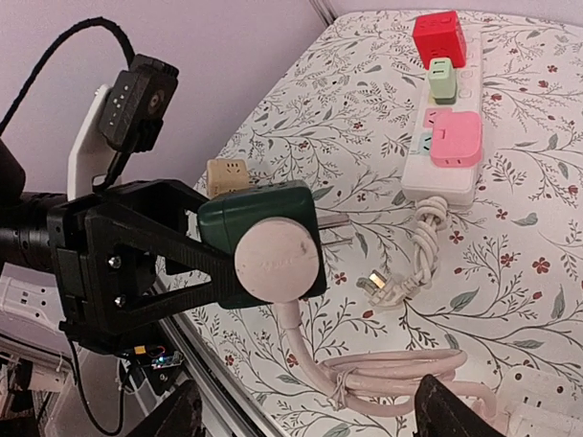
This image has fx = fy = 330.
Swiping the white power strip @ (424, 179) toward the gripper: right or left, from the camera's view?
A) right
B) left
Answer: B
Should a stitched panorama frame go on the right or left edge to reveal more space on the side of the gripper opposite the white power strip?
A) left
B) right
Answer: A
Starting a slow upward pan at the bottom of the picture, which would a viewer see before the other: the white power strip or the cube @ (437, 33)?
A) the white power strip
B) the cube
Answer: A
